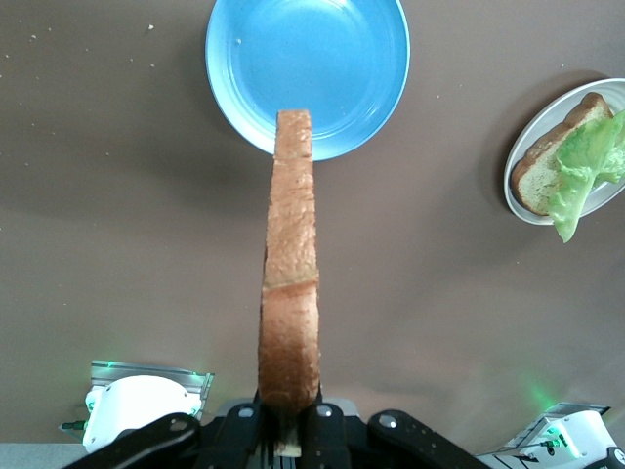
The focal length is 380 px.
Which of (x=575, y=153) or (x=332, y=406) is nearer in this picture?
(x=332, y=406)

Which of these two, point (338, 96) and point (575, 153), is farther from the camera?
point (575, 153)

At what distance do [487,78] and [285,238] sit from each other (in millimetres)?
400

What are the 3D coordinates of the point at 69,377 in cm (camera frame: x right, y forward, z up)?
(-40.4, 61.5, -22.8)

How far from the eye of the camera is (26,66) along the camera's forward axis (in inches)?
13.88

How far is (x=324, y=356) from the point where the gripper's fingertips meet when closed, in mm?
534

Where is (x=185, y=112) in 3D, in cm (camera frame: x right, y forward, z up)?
(-13.8, 39.8, 13.3)

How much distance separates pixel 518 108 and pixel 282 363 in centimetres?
46.3

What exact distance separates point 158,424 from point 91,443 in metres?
0.592

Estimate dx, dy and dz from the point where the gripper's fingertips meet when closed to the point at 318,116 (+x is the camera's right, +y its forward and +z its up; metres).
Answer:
(0.014, 0.249, 0.196)

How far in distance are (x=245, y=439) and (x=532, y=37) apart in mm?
477

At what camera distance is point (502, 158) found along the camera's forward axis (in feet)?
1.597

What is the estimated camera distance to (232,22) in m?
0.347

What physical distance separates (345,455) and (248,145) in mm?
384

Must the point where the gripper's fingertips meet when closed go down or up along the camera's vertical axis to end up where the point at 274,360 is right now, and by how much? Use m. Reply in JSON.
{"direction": "up", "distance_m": 0.027}

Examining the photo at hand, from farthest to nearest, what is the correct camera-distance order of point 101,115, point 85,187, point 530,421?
point 530,421 → point 85,187 → point 101,115

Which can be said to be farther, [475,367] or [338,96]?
[475,367]

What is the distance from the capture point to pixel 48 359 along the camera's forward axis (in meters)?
0.582

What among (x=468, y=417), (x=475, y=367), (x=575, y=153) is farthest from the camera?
(x=468, y=417)

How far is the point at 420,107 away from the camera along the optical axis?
0.432 metres

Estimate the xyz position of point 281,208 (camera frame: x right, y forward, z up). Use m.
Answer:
(-0.012, 0.138, 0.011)

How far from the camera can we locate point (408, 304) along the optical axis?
0.626m

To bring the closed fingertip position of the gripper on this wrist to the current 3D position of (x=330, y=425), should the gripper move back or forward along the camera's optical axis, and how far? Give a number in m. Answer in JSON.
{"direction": "back", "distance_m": 0.056}

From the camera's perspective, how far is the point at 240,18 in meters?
0.347

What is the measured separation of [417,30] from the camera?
1.257 feet

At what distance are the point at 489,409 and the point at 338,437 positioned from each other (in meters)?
0.961

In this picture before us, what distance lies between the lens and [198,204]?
0.464m
